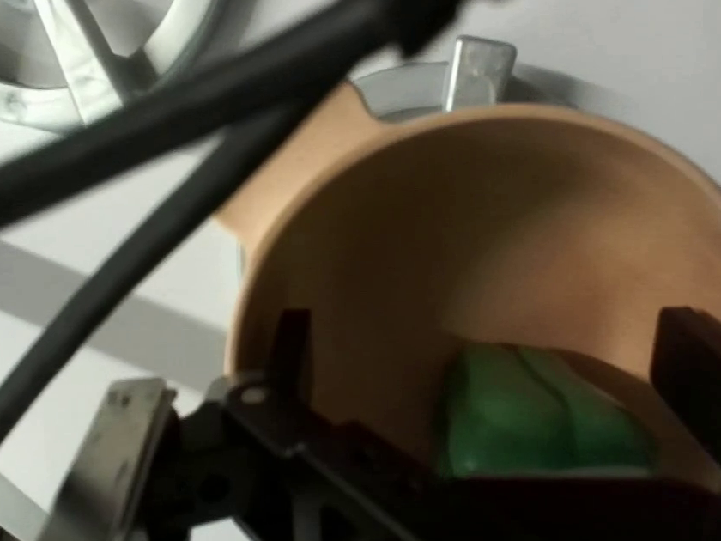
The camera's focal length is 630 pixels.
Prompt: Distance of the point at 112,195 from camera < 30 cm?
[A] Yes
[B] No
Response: A

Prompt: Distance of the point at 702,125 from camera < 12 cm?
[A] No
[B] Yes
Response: A

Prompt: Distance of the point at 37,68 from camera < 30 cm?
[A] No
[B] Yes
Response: B

